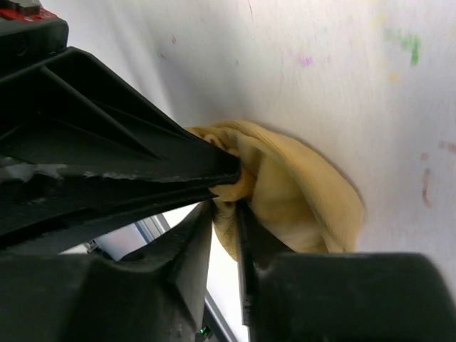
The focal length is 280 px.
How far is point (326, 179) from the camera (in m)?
0.102
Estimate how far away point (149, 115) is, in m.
0.116
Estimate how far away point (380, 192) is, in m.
0.099
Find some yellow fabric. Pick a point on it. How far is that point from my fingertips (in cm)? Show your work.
Where the fingertips would meet: at (223, 204), depth ≈ 14.9 cm
Yellow fabric: at (303, 201), depth ≈ 11.2 cm
Forward = object depth - fingertip depth = 11.2 - 14.9 = -3.7 cm
Right of the fingertips ≈ 3.3 cm
Down from the fingertips ≈ -0.6 cm
Total distance = √(forward² + right² + down²) = √((-3.7)² + 3.3² + (-0.6)²) = 5.0 cm
